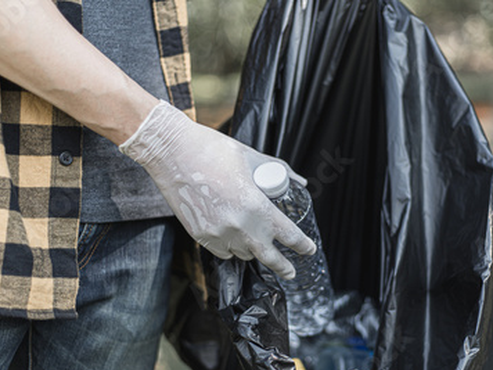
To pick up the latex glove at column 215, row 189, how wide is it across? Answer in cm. Around 8.4 cm across.
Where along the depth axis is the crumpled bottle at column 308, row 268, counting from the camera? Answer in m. Roughly 1.015 m from the viewpoint.
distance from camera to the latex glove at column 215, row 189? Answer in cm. Its depth is about 82.8 cm.
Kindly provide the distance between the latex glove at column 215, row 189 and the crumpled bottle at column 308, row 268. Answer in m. Approximately 0.216 m.
